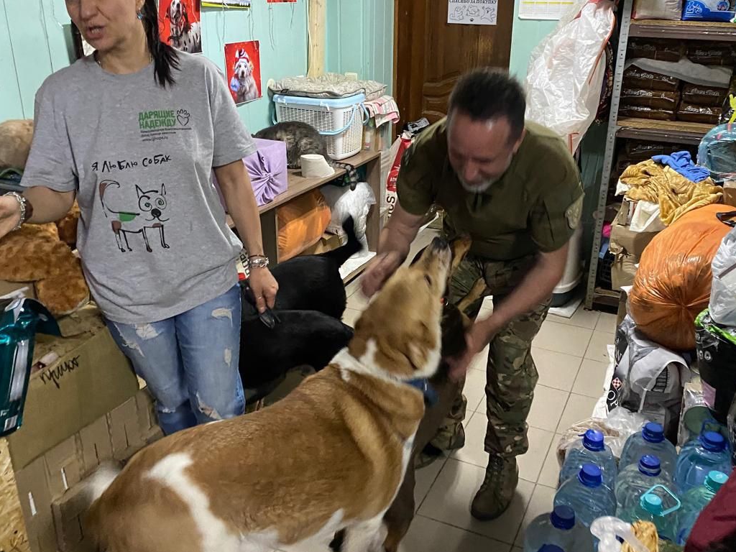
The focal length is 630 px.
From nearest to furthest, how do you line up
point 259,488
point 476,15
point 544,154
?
point 259,488
point 544,154
point 476,15

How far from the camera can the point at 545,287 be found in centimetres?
169

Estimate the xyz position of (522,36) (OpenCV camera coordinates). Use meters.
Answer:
(0.89, -1.38, 3.56)

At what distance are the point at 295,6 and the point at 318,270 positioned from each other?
5.86 feet

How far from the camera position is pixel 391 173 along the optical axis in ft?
13.5

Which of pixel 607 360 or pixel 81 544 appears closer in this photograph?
pixel 81 544

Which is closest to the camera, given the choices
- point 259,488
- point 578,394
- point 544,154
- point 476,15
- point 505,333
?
point 259,488

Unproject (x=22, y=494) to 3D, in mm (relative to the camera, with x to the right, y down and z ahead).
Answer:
(-858, 544, 1629)

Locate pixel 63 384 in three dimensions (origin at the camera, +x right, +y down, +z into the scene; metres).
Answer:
(-0.77, 0.28, 1.66)

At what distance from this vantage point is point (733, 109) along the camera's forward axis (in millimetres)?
2886

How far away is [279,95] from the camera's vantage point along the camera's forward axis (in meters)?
3.46

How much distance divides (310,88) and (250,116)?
0.36 metres

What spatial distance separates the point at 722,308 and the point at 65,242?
192 centimetres

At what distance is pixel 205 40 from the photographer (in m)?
2.96

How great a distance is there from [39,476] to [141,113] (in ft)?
3.14

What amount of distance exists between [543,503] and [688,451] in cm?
56

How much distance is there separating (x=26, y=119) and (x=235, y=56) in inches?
48.9

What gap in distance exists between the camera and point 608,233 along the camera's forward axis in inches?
129

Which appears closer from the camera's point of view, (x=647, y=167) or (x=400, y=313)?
(x=400, y=313)

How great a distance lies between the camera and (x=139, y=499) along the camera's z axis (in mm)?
1292

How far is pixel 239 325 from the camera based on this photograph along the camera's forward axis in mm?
1773

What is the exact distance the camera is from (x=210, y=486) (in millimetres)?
1276

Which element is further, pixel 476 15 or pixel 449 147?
pixel 476 15
